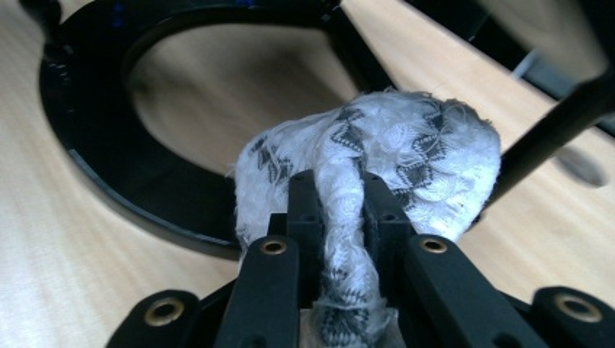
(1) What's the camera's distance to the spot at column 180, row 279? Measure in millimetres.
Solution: 138 mm
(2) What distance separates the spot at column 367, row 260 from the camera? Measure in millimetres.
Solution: 78 mm
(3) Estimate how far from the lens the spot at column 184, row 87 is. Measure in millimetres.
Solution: 213 mm
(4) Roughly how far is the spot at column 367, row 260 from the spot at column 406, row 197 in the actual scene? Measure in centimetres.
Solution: 3.3 cm
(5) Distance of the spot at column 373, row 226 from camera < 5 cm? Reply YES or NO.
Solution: NO
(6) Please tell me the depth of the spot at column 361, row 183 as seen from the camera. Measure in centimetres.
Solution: 9.2 cm
